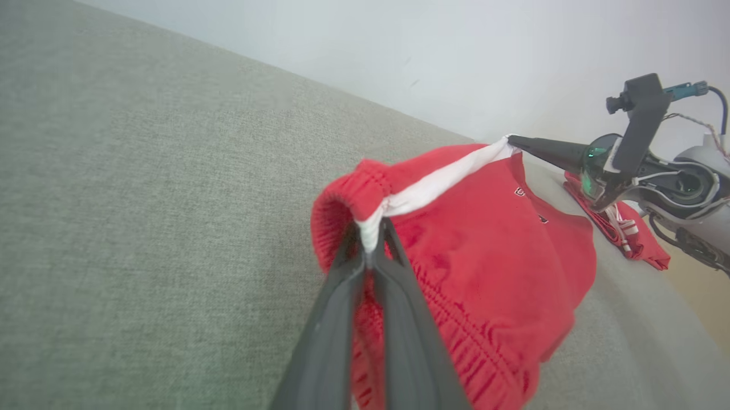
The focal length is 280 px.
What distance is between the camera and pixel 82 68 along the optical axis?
0.167 metres

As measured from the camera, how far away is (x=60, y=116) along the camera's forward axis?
138 mm

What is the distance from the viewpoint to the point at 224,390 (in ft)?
0.334

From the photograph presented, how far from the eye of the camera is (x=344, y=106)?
0.967 ft

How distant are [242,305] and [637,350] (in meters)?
0.367

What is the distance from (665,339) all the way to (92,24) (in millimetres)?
662

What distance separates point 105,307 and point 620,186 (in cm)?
37.4

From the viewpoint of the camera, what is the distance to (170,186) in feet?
0.460

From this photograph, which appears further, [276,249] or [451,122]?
[451,122]

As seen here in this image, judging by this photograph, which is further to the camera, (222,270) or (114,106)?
(114,106)

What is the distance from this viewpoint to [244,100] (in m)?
0.217

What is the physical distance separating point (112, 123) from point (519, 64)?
645mm

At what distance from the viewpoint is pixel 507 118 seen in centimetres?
63.2

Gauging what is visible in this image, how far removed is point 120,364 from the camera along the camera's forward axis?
0.092 metres

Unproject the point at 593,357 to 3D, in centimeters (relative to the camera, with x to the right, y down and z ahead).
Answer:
(18.7, 11.7, 21.5)

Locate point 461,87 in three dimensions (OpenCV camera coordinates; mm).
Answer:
(196, -258, 551)

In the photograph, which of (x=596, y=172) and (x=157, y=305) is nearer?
(x=157, y=305)

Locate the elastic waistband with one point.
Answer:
[343, 199]
